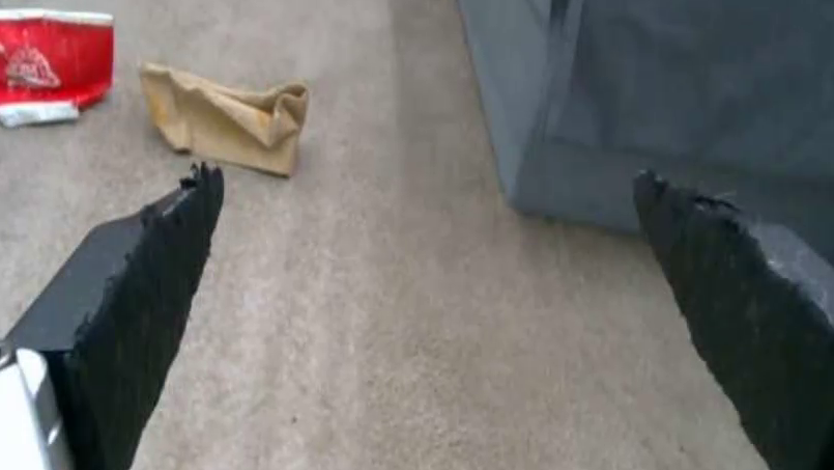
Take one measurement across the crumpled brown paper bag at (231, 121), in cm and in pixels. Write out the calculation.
Physical span ≈ 17.0 cm
Opposite edges: (148, 110), (301, 131)
Span in pixels = sqrt((301 - 148)^2 + (131 - 110)^2) = 154 px
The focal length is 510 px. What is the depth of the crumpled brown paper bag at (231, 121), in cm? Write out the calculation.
Distance = focal length * physical span / span in pixels = 510 * 17.0 / 154 = 56.3 cm
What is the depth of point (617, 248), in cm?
60.2
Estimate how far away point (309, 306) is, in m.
0.466
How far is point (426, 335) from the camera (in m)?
0.470
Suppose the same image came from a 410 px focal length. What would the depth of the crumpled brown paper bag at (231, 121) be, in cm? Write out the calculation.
Distance = focal length * physical span / span in pixels = 410 * 17.0 / 154 = 45.3 cm
